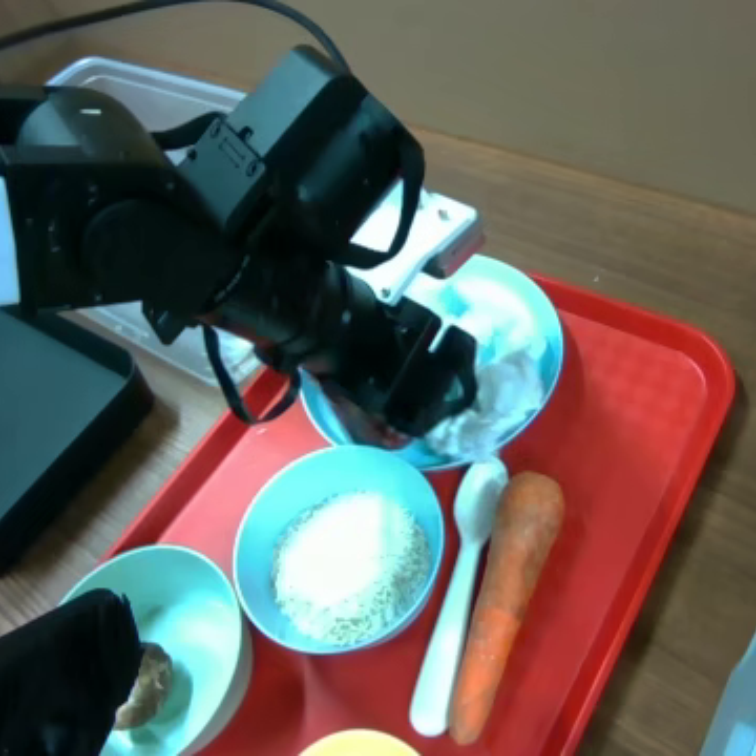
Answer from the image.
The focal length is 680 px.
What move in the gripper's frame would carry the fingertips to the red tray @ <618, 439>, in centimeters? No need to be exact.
10 cm right, 14 cm down, 31 cm forward
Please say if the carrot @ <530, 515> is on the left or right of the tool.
Right
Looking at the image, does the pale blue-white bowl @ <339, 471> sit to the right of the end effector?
No
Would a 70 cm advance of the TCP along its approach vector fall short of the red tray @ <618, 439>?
No
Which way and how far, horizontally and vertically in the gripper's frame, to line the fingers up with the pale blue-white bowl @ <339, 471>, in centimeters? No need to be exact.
7 cm left, 15 cm down
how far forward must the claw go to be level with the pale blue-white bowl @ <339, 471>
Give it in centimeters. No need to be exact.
28 cm
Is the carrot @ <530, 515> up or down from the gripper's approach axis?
Down
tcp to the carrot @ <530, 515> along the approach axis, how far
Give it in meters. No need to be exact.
0.24 m
